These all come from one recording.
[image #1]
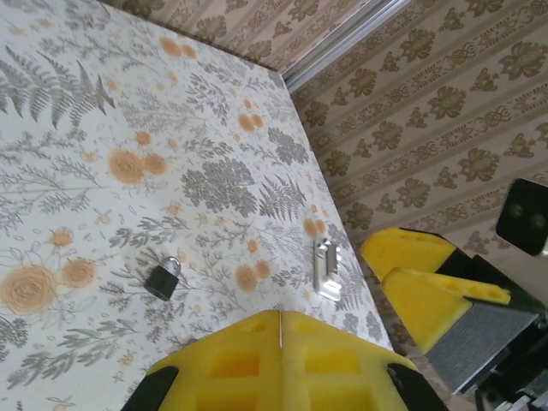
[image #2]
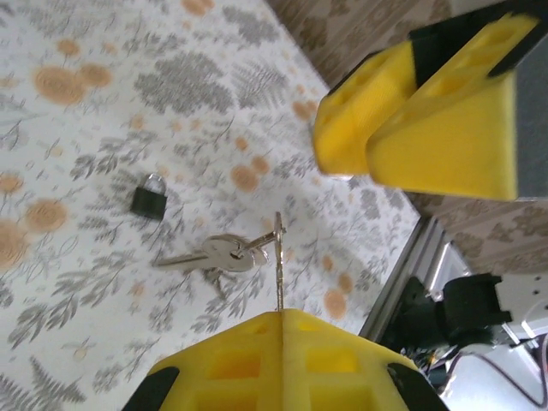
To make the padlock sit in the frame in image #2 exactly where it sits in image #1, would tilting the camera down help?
No
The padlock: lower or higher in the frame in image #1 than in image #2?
Lower
